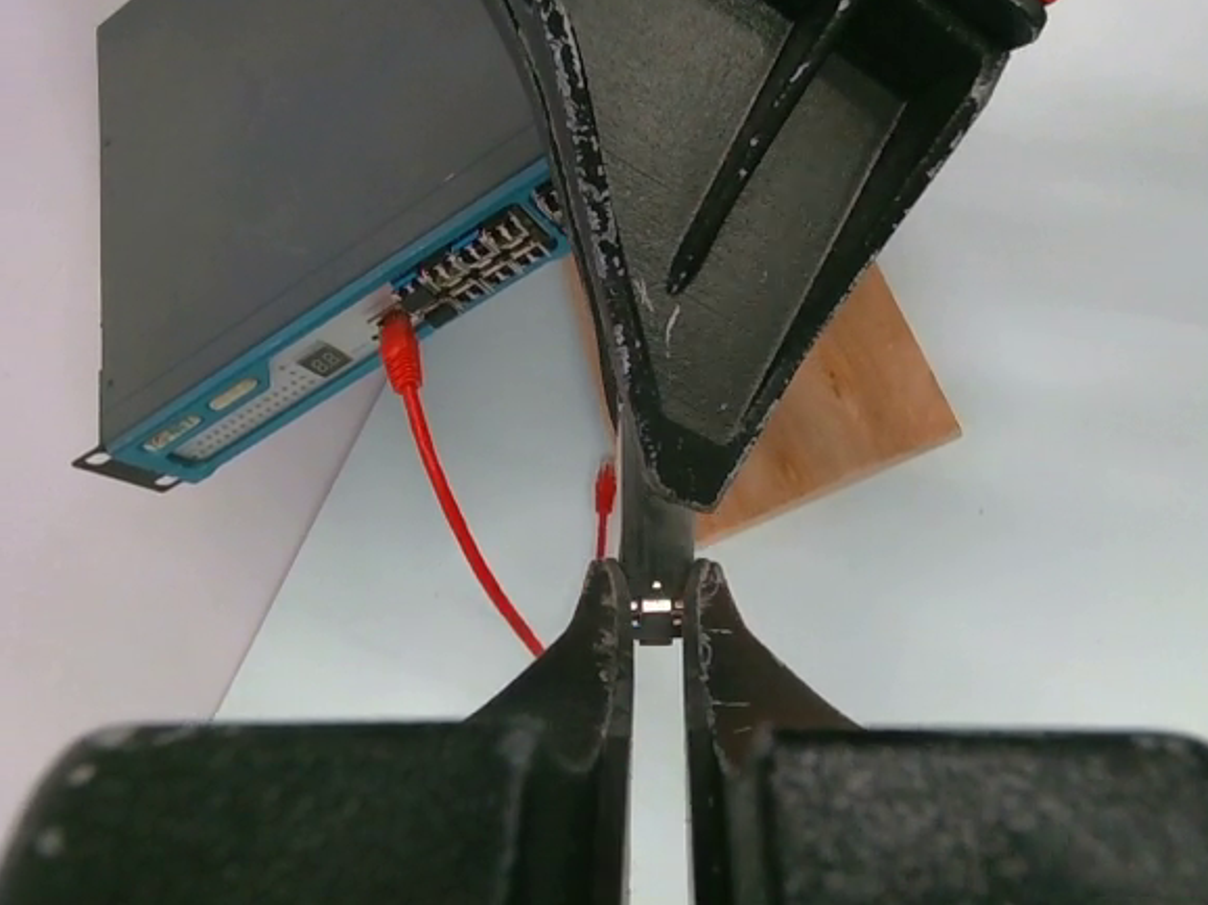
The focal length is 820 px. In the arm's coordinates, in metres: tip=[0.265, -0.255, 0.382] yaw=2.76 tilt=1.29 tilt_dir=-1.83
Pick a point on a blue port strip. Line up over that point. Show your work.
Blue port strip: at (396, 270)
Spot straight below the gripper: (664, 582)
Offset right in the image ≈ -0.131 m
Offset up in the image ≈ 0.146 m
Image right, in the arm's axes = (cos(yaw), sin(yaw)) = (cos(2.76), sin(2.76)) = (-0.928, 0.372)
Image up, in the arm's axes = (-sin(yaw), cos(yaw)) = (-0.372, -0.928)
Move = offset right · image right + offset up · image up = -0.131 · (-0.928, 0.372) + 0.146 · (-0.372, -0.928) = (0.067, -0.184) m
Target = tip + move = (0.265, -0.255) + (0.067, -0.184) = (0.332, -0.439) m
Length of the move = √(0.067² + (-0.184)²) = 0.196 m
Lined up before moving (within 0.02 m)? 0.196 ≥ 0.02, so no
